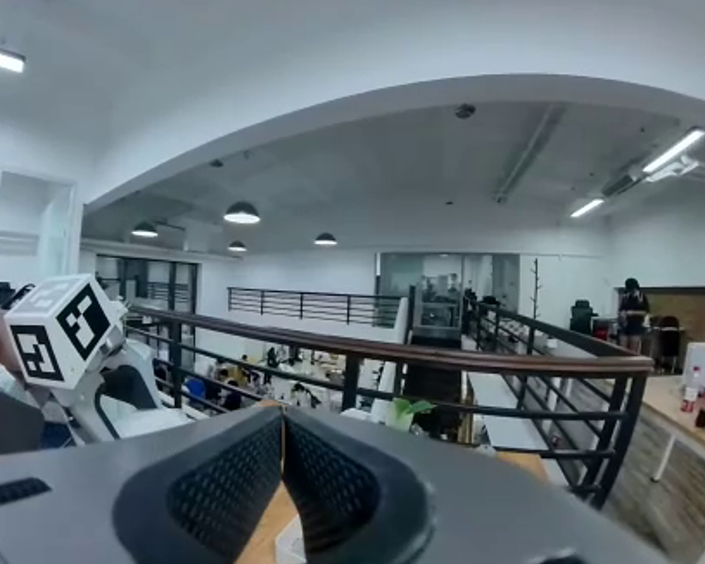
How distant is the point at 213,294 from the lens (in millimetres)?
5718

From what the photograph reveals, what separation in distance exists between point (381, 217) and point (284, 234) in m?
2.038

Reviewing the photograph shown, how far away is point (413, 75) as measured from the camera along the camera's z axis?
43.27 inches

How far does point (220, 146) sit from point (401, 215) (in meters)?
4.078

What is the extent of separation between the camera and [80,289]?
0.146m

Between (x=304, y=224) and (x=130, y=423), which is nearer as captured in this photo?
(x=130, y=423)

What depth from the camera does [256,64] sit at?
133.6cm

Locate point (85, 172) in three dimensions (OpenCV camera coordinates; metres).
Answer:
(-2.907, -1.296, 1.844)

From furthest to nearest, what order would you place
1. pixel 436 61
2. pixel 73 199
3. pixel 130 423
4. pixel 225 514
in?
pixel 73 199
pixel 436 61
pixel 130 423
pixel 225 514

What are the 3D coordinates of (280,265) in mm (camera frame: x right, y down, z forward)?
(-1640, -386, 5861)

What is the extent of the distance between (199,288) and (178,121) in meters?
4.859

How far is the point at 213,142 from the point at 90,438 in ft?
5.982

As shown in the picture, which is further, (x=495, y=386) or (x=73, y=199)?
(x=495, y=386)

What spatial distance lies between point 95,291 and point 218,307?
6.406 metres

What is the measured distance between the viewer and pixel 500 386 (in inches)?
113.06

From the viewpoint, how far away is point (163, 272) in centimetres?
504.7

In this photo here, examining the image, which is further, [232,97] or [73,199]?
[73,199]

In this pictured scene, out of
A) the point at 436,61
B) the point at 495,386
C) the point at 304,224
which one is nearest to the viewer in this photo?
the point at 436,61

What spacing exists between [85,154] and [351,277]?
504.6 cm

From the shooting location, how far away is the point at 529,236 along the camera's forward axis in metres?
4.788

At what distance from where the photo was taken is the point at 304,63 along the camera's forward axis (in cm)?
124.8

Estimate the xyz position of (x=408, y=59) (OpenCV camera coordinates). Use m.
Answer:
(0.333, -1.089, 1.102)

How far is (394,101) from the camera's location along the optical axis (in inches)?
47.66
